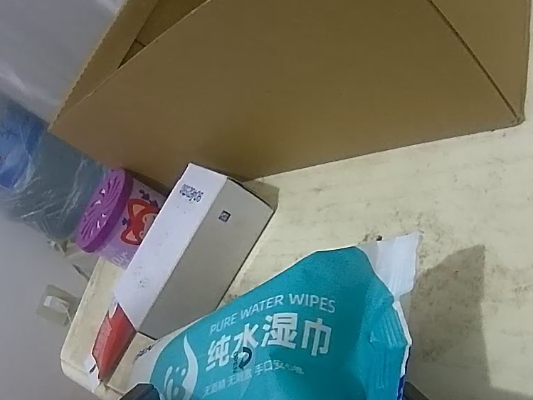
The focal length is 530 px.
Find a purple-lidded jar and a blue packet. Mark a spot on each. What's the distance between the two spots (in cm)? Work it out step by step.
Purple-lidded jar: at (117, 220), depth ~ 35.0 cm
Blue packet: at (282, 390), depth ~ 11.4 cm
Difference across the image ~ 12.3 cm
Depth difference = 35.0 - 11.4 = 23.6 cm
Straight-line distance = sqrt(difference across the image**2 + depth difference**2) = sqrt(12.3**2 + 23.6**2) = 26.6 cm
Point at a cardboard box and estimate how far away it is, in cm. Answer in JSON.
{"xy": [346, 4], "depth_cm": 16.1}
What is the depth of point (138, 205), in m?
0.358
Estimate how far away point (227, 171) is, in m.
0.322
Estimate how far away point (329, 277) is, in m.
0.132
